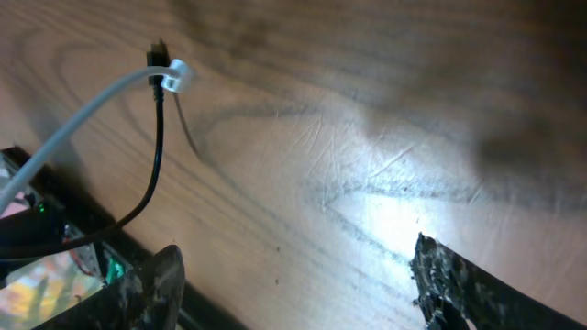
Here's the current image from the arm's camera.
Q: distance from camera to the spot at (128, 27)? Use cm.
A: 20.6 cm
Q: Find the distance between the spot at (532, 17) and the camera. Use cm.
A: 9.0 cm
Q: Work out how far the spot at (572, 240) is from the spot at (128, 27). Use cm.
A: 26.4 cm
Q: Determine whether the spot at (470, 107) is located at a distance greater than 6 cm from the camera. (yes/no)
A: Yes
